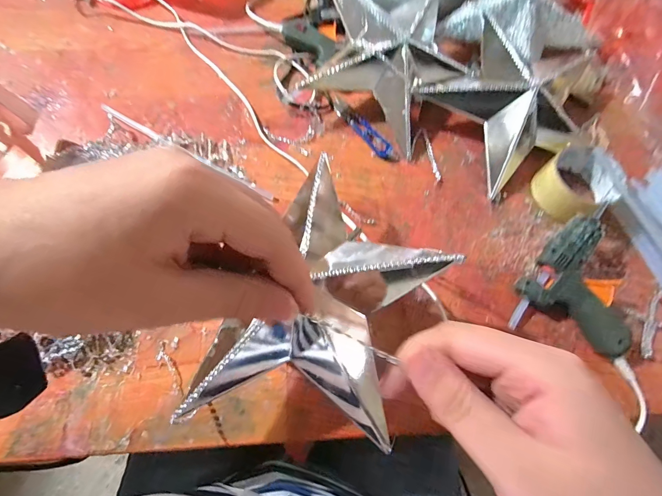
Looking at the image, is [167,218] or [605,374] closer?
[167,218]

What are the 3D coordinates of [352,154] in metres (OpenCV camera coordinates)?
(0.027, -0.122, 0.439)

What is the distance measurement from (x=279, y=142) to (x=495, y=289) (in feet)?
1.036

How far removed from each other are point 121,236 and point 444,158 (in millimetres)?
414

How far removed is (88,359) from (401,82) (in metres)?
0.464

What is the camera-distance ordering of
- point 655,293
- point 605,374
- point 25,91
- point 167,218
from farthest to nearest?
point 25,91 → point 655,293 → point 605,374 → point 167,218

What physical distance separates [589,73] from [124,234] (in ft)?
2.127

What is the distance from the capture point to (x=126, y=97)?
459 millimetres

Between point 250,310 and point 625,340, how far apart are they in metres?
0.383

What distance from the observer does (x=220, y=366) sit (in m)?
0.259

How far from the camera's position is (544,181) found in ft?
1.345

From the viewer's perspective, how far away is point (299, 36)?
0.482 meters

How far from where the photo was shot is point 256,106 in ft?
1.506

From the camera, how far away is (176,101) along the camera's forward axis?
45.9 centimetres

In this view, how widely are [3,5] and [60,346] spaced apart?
1.897 ft

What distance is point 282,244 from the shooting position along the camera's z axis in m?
0.140

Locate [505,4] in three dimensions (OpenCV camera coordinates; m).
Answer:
(0.240, -0.337, 0.473)

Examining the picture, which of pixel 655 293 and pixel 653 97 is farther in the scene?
pixel 653 97

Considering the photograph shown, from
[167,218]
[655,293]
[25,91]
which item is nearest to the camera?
[167,218]

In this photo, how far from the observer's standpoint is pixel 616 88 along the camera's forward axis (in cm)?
50.3

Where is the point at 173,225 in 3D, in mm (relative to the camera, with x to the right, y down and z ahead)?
(-53, -8, 112)

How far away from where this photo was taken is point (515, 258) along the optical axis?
0.393 meters

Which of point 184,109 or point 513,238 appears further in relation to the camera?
point 184,109
